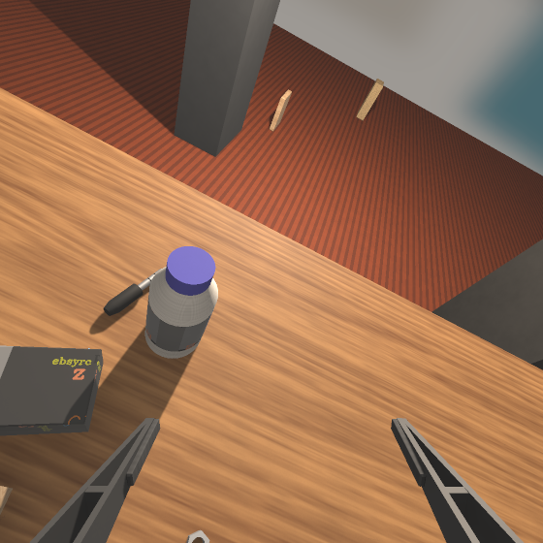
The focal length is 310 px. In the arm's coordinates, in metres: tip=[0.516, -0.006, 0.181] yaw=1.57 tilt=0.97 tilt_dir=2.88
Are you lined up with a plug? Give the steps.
Plug: pixel (127, 297)
Spot straight below the gripper: (199, 468)
Gap right in the image ≈ -0.079 m
Gap up in the image ≈ 0.119 m
Image right, in the arm's axes = (cos(yaw), sin(yaw)) = (cos(1.57), sin(1.57)) = (0.001, 1.000)
Image up, in the arm's axes = (-sin(yaw), cos(yaw)) = (-1.000, 0.001)
Move = gap right × image right + gap up × image up = -0.079 × (0.001, 1.000) + 0.119 × (-1.000, 0.001) = (-0.119, -0.079) m
Target = tip + move = (0.516, -0.006) + (-0.119, -0.079) = (0.397, -0.085) m
Distance to move = √((-0.119)² + (-0.079)²) = 0.143 m
Lined up (within 0.02 m)? 0.143 ≥ 0.02, so no
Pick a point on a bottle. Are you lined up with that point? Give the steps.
Bottle: pixel (180, 303)
Spot straight below the gripper: (199, 468)
Gap right in the image ≈ -0.037 m
Gap up in the image ≈ 0.082 m
Image right, in the arm's axes = (cos(yaw), sin(yaw)) = (cos(1.57), sin(1.57)) = (0.001, 1.000)
Image up, in the arm's axes = (-sin(yaw), cos(yaw)) = (-1.000, 0.001)
Move = gap right × image right + gap up × image up = -0.037 × (0.001, 1.000) + 0.082 × (-1.000, 0.001) = (-0.082, -0.037) m
Target = tip + move = (0.516, -0.006) + (-0.082, -0.037) = (0.434, -0.043) m
Distance to move = √((-0.082)² + (-0.037)²) = 0.090 m
Lined up (within 0.02 m)? 0.090 ≥ 0.02, so no
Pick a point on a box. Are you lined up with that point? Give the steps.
Box: pixel (47, 389)
Spot straight below the gripper: (199, 468)
Gap right in the image ≈ -0.103 m
Gap up in the image ≈ 0.036 m
Image right, in the arm's axes = (cos(yaw), sin(yaw)) = (cos(1.57), sin(1.57)) = (0.001, 1.000)
Image up, in the arm's axes = (-sin(yaw), cos(yaw)) = (-1.000, 0.001)
Move = gap right × image right + gap up × image up = -0.103 × (0.001, 1.000) + 0.036 × (-1.000, 0.001) = (-0.036, -0.103) m
Target = tip + move = (0.516, -0.006) + (-0.036, -0.103) = (0.480, -0.109) m
Distance to move = √((-0.036)² + (-0.103)²) = 0.109 m
Lined up (within 0.02 m)? 0.109 ≥ 0.02, so no
